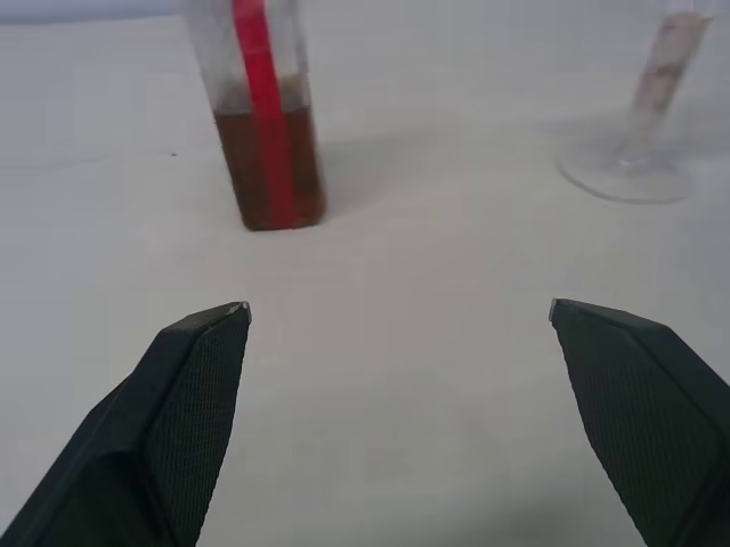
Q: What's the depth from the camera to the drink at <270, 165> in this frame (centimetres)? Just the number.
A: 19.9
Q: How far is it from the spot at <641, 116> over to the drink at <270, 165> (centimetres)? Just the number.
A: 20.8
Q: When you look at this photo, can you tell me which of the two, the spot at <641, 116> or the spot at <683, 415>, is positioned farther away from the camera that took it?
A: spot at <641, 116>
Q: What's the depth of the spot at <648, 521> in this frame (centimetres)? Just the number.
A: 6.9
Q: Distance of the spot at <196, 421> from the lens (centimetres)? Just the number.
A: 7.1
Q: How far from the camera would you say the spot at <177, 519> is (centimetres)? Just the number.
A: 6.4
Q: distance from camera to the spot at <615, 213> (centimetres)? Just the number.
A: 21.9
